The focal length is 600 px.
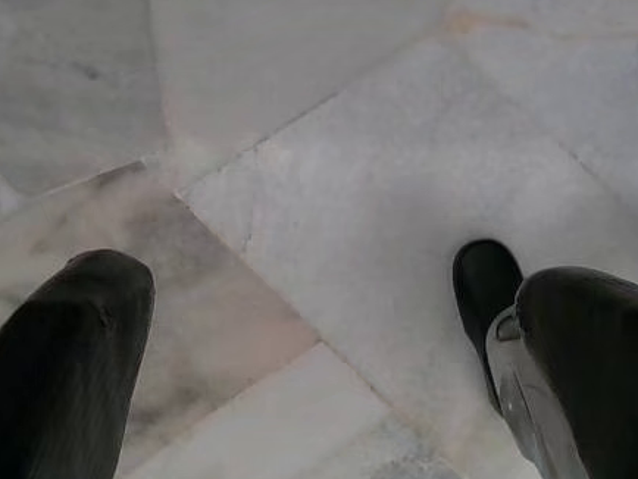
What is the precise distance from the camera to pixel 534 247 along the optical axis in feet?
2.051

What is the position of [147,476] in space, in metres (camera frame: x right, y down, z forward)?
(-0.207, 0.287, 0.710)

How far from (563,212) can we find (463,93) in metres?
0.161

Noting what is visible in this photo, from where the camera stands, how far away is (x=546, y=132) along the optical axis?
615 mm

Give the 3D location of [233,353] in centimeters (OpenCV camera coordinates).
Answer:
(-9.8, 13.1, 67.8)

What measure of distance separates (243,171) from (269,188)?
0.036m

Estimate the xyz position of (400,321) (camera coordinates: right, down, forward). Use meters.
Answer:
(0.088, 0.089, 0.648)

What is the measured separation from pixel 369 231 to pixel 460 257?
0.100 metres

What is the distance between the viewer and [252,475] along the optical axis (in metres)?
0.688

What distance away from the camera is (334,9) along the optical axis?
634 mm

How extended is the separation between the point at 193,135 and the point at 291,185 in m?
0.125

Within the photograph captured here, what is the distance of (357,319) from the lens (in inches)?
25.76

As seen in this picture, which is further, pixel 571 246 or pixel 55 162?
pixel 55 162

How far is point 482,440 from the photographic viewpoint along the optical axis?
0.644m

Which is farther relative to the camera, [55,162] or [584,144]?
[55,162]

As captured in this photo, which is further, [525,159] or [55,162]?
[55,162]

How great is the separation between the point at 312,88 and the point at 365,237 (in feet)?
0.557

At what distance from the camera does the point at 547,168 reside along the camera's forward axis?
0.618m

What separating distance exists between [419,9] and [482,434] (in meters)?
0.456

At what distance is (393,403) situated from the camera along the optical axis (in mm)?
655

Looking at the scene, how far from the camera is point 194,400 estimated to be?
2.266ft
